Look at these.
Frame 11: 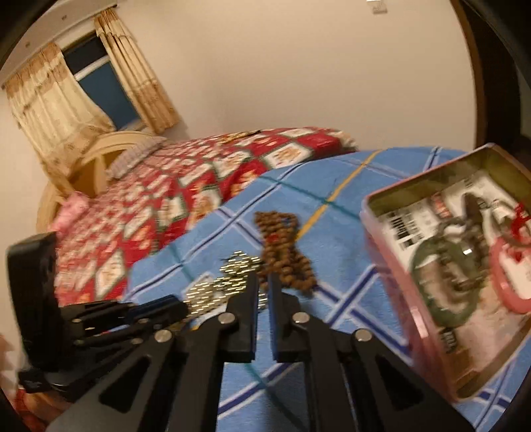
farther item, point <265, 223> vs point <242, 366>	point <265, 223>
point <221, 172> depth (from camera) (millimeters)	370
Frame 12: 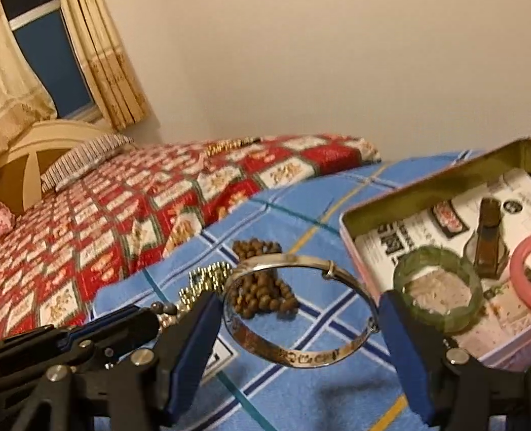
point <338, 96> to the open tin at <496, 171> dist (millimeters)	1310
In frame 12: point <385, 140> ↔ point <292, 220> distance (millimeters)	1237
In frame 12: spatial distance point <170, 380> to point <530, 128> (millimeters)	1318
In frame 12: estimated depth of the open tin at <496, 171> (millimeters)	215
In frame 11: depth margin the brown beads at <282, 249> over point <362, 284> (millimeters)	34
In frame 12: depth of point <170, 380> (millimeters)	66
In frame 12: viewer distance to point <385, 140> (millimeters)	1365
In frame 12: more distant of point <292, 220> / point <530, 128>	point <530, 128>
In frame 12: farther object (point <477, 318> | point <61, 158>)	point <61, 158>
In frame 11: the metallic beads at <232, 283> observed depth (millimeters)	179
